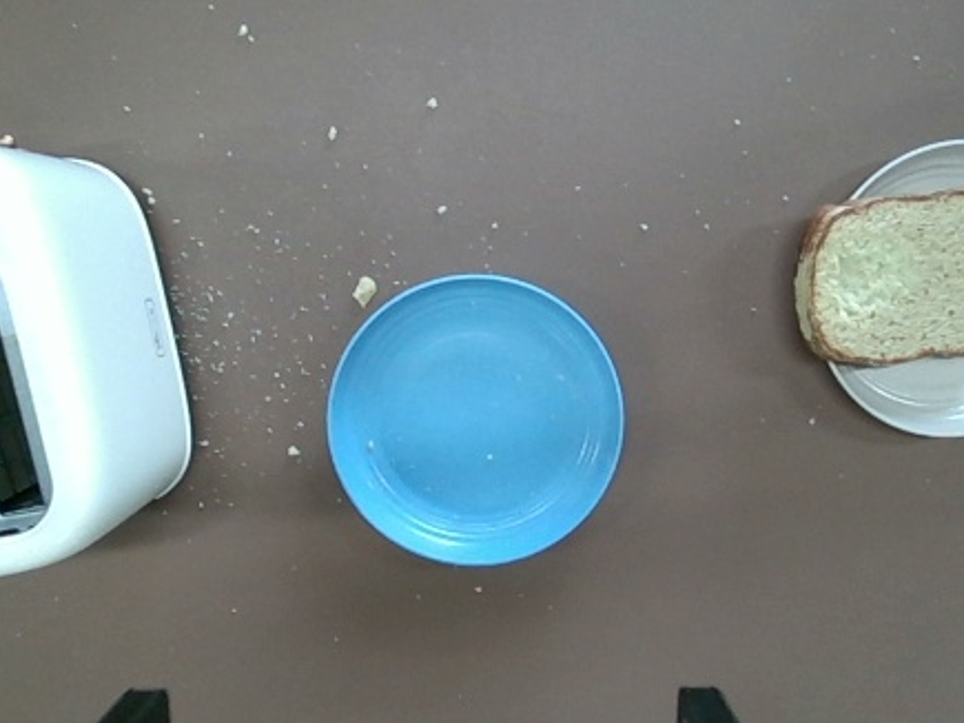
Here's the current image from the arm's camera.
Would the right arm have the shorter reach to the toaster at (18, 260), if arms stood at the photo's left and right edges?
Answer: no
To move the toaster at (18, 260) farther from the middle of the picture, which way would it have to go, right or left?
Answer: left
